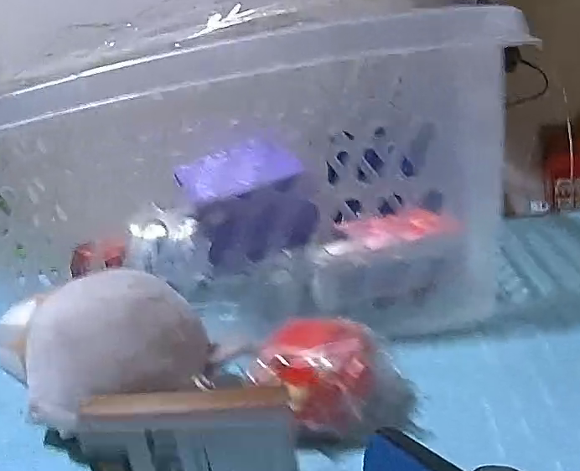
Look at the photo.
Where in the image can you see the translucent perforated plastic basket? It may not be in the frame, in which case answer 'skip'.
(54, 119)
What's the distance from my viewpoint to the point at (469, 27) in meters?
0.209 m
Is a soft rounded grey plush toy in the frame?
yes
